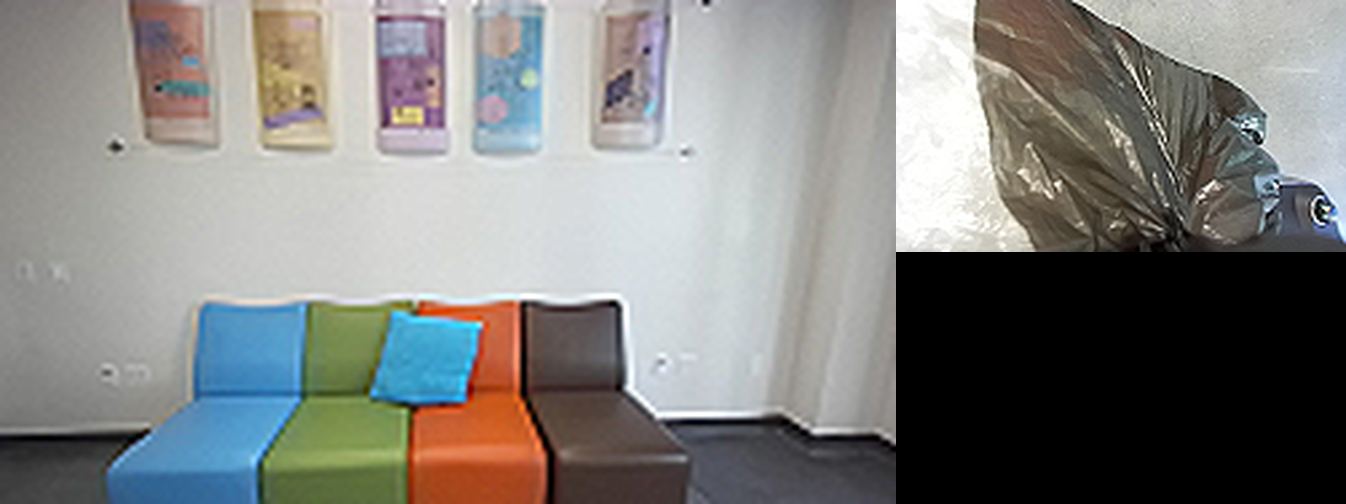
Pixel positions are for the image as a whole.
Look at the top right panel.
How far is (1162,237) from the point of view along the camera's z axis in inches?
4.52

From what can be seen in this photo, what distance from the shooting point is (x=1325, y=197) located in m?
0.482

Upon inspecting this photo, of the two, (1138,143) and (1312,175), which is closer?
(1138,143)

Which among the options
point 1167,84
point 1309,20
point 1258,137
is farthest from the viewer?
point 1309,20

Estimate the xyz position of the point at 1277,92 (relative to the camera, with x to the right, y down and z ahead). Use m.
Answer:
(0.615, -0.132, 0.953)

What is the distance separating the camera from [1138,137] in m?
0.126

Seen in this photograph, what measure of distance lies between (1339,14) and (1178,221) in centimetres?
160.2

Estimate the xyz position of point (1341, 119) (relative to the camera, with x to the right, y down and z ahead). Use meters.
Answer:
(0.974, -0.030, 1.069)

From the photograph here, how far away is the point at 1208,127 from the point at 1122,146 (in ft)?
0.197

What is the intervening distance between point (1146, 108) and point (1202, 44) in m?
0.810

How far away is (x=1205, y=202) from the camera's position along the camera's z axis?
0.128 metres

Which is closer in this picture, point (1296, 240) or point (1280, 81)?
point (1296, 240)

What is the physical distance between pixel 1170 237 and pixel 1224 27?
3.137ft

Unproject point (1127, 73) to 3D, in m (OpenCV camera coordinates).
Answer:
(0.004, -0.031, 0.145)

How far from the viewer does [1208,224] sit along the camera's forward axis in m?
0.124

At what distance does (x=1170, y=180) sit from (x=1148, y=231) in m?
0.027

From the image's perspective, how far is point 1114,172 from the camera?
0.400 ft

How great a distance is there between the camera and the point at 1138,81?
0.145 meters

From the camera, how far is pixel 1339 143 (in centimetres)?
103.8

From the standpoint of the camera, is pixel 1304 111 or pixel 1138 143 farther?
pixel 1304 111

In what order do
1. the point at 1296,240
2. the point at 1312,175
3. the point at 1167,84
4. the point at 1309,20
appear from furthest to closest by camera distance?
the point at 1309,20 → the point at 1312,175 → the point at 1167,84 → the point at 1296,240

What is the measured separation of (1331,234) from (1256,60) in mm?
665

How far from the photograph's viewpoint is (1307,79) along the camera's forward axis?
40.43 inches
